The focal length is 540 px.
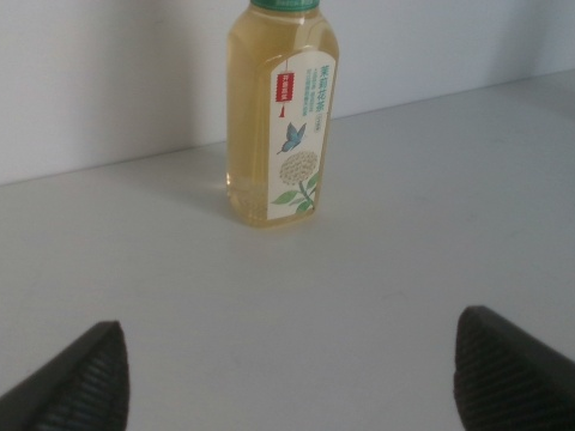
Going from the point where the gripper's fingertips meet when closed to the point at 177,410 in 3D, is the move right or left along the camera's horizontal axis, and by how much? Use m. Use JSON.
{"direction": "left", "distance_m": 0.055}

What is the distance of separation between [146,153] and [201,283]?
159mm

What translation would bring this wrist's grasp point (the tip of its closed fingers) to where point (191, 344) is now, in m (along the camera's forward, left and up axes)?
(0.177, 0.054, -0.040)

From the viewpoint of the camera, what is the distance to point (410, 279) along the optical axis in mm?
352

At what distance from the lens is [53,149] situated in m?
0.408

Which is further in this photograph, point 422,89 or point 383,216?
point 422,89

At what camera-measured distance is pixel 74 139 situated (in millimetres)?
411

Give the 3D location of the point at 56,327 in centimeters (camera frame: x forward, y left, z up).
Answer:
(29.9, 12.7, -6.2)

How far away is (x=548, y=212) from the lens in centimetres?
42.3

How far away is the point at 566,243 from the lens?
0.393 m

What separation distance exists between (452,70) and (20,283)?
0.440 m

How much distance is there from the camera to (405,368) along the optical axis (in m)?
0.296

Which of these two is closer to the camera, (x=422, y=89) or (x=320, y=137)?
(x=320, y=137)

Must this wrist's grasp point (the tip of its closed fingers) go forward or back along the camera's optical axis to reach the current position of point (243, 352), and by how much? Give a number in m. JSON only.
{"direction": "forward", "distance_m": 0.176}

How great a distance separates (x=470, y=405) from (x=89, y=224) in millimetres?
314

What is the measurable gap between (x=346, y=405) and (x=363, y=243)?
0.130 m

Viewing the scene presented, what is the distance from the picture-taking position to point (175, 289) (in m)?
0.329

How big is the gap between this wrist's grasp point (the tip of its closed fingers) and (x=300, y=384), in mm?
172

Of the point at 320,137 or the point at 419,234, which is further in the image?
the point at 419,234

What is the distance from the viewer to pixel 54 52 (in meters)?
0.365

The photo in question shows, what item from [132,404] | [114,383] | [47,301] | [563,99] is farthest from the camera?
[563,99]

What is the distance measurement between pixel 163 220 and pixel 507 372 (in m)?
0.312

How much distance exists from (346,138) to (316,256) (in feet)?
0.544

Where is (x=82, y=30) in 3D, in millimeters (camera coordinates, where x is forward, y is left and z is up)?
(366, 139, 125)

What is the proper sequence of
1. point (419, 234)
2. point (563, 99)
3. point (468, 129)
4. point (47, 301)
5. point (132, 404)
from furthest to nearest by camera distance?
point (563, 99)
point (468, 129)
point (419, 234)
point (47, 301)
point (132, 404)

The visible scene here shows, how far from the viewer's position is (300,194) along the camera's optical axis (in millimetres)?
380

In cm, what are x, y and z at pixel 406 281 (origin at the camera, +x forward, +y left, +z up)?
(35.0, -7.6, -4.3)
